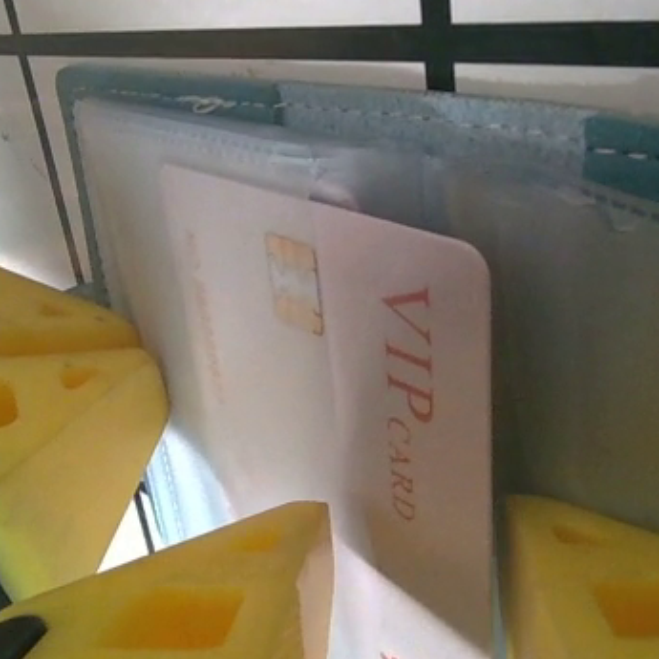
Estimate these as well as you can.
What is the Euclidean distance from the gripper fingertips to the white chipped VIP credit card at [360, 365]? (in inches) The white chipped VIP credit card at [360, 365] is 0.9 in away.
